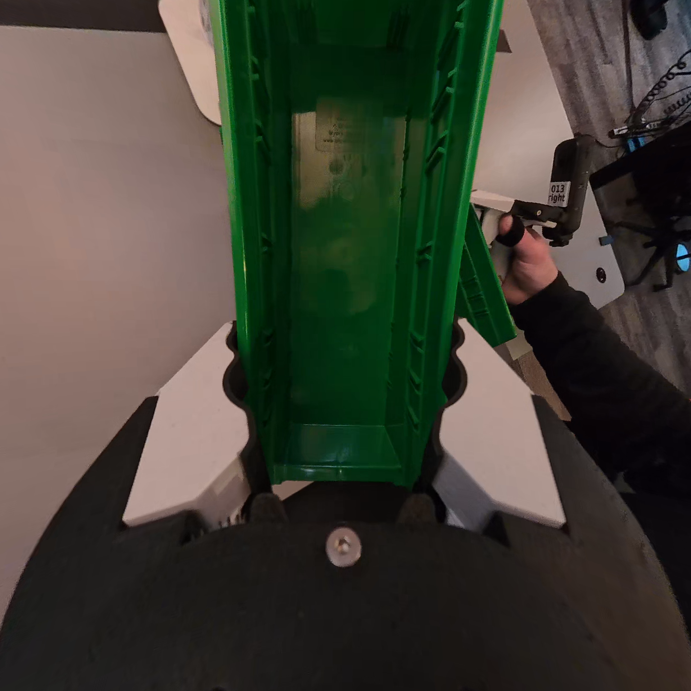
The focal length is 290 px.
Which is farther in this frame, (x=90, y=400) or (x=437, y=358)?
(x=90, y=400)

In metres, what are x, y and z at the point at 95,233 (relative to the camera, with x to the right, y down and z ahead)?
(-0.262, -0.118, 0.304)

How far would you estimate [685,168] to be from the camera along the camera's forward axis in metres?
1.913

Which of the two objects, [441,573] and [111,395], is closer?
[441,573]

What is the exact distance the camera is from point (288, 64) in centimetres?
17.4

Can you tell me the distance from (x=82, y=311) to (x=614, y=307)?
100.48 inches

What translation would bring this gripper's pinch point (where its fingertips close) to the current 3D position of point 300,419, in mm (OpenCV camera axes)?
(-32, 68, 57)

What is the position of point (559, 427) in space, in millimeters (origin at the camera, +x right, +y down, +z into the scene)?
(55, 21, 75)

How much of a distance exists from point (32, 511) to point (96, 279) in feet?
0.738

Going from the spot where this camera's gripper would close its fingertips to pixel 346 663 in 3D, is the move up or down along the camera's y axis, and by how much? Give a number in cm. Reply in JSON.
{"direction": "down", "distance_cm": 5.7}

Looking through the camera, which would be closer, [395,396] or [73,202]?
[395,396]

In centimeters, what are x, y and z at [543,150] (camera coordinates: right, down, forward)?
(41.6, -40.9, 60.8)

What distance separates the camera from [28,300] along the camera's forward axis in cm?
27.8

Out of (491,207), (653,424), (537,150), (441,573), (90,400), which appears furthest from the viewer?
(537,150)

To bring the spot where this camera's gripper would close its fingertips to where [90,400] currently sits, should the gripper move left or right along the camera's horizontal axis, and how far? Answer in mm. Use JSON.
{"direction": "left", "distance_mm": 254}

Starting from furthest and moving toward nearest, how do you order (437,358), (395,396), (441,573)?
(395,396), (437,358), (441,573)

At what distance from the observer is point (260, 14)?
0.129 meters

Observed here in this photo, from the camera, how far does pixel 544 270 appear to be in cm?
39.4

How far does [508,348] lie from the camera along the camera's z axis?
516 millimetres

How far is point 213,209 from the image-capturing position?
351mm

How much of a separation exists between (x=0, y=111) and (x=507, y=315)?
593 mm

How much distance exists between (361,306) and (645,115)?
11.174ft

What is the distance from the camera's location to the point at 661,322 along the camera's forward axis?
6.743ft

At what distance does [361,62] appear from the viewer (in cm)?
17.6

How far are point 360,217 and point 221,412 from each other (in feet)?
0.506

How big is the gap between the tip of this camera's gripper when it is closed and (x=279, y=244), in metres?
0.059

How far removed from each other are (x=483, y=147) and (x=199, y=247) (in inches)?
21.21
